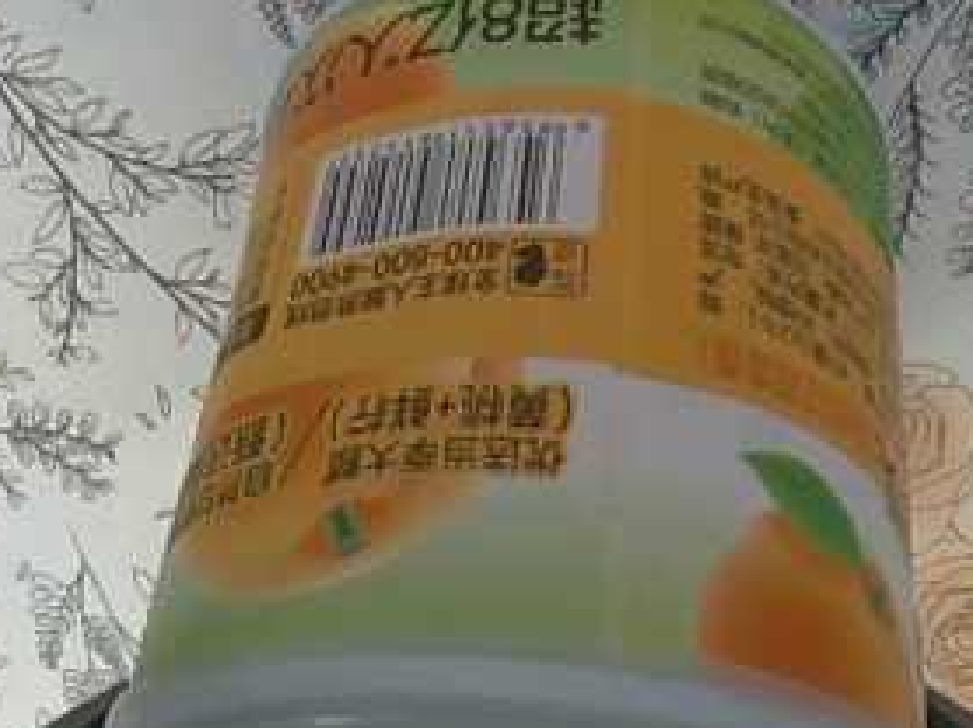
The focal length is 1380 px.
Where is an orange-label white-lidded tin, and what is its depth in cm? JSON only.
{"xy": [547, 463], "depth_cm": 10.3}
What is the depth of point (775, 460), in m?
0.109
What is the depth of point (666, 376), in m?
0.109
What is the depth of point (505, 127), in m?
0.121
